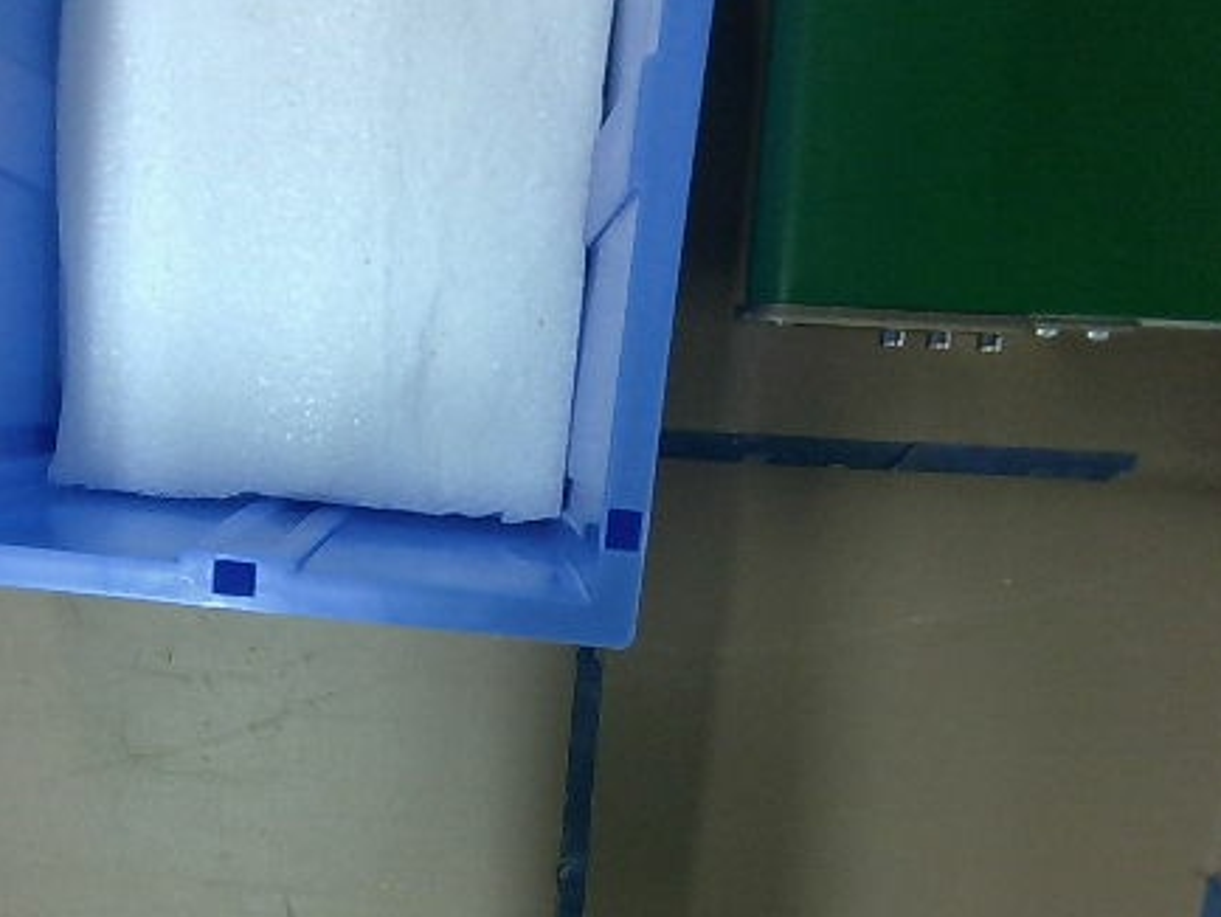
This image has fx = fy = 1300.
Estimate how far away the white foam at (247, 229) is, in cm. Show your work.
Physical size ~ 16.1 cm
Edge pixels: (61, 219), (580, 247)
Size in the image = sqrt((580 - 61)**2 + (247 - 219)**2) = 520 px
Distance = focal length * physical size / size in the image = 1300 * 16.1 / 520 = 40.3 cm
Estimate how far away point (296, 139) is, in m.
0.401
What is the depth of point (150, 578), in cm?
32.0
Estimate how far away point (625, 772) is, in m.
0.473
